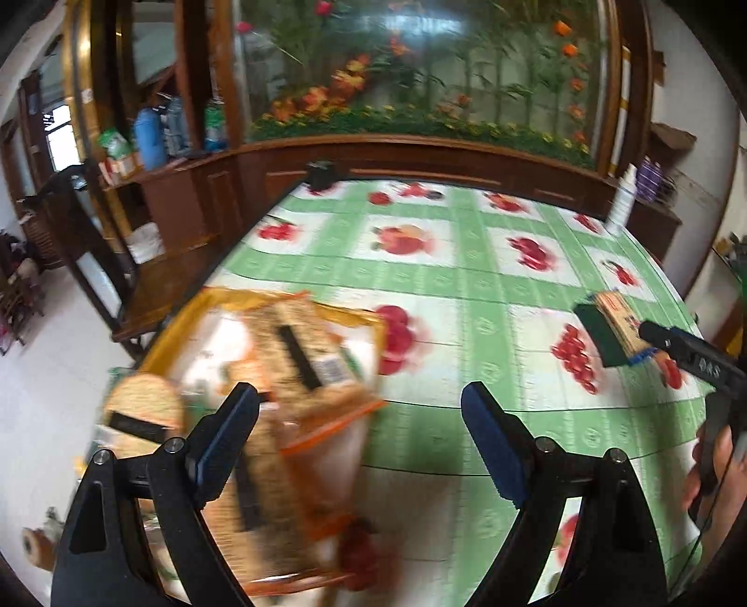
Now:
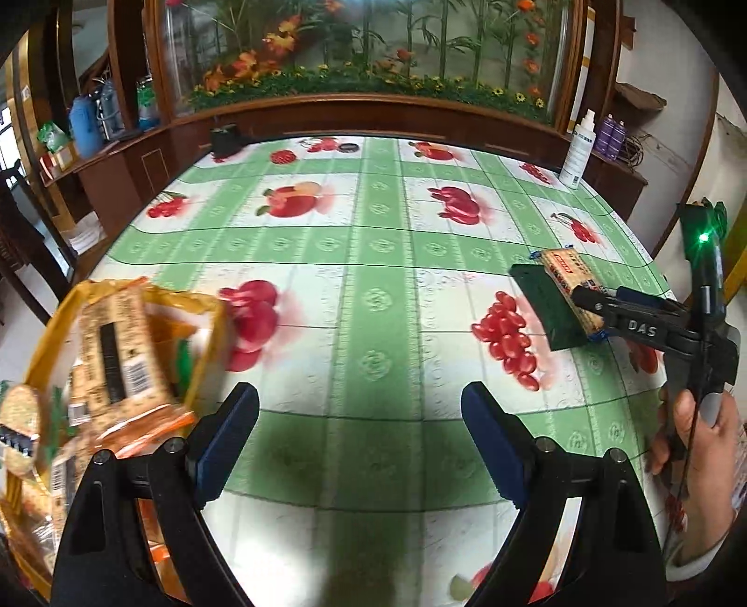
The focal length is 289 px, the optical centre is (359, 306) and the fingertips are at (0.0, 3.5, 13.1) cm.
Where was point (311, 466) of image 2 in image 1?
[452, 444]
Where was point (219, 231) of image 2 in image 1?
[341, 260]
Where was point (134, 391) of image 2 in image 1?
[332, 382]
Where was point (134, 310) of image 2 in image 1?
[310, 317]
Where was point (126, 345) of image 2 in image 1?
[310, 344]
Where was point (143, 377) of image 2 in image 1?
[339, 371]
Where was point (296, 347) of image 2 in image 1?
[431, 358]
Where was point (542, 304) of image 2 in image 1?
[596, 333]
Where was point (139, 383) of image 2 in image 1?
[336, 376]
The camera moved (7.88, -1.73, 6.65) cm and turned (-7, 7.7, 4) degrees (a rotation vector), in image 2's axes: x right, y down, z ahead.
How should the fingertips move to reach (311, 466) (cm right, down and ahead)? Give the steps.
In image 1: (452, 444)
Lens distortion: too large to triangulate
Depth by eye ≈ 14.9 cm
Right of the camera ≈ -2.8 cm
Down from the camera ≈ 9.4 cm
From the fingertips = (right, down, depth) - fingertips = (-2.8, 9.4, 14.9) - (0.0, 3.5, 13.1) = (-2.8, 5.9, 1.8) cm
Between the fingers? no
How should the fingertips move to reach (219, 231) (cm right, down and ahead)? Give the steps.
In image 1: (341, 260)
Lens distortion: too large to triangulate
Depth by eye ≈ 29.1 cm
Right of the camera ≈ -15.8 cm
Down from the camera ≈ -8.4 cm
From the fingertips = (right, down, depth) - fingertips = (-15.8, -8.4, 29.1) - (0.0, 3.5, 13.1) = (-15.8, -11.9, 16.0) cm
Between the fingers? no
